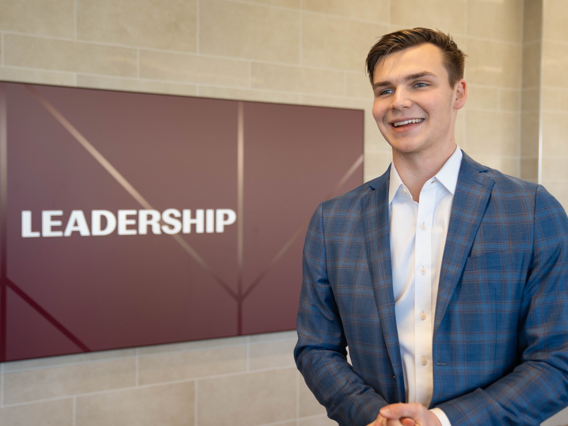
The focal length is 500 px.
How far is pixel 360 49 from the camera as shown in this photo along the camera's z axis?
2853 mm

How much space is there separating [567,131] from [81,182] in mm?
3015

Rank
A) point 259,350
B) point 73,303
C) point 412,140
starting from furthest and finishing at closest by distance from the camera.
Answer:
1. point 259,350
2. point 73,303
3. point 412,140

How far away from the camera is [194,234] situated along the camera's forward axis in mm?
2493

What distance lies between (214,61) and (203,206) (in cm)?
74

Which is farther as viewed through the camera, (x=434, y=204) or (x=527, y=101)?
(x=527, y=101)

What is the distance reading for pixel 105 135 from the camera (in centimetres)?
232

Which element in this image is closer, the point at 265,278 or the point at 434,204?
the point at 434,204

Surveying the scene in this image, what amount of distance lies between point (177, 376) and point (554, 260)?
196 centimetres

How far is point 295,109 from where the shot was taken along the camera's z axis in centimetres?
268

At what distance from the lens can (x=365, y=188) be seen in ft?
4.55

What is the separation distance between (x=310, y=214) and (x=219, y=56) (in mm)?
945

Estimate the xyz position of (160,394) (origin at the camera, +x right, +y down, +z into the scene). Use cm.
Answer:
(-61, 90, 250)

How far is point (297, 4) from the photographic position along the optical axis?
272 cm

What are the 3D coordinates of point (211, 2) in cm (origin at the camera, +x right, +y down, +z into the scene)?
(-37, -106, 254)

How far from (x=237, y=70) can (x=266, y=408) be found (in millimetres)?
1800

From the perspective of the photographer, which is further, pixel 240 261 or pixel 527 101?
pixel 527 101

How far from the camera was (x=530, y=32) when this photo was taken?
3.29 metres

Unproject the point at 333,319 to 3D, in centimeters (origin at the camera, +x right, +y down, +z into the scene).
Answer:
(13, 28, 132)

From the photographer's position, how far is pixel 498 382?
107 cm

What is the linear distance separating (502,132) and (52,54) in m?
2.69

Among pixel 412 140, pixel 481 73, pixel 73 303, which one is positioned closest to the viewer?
pixel 412 140

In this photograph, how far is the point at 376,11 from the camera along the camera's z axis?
289cm
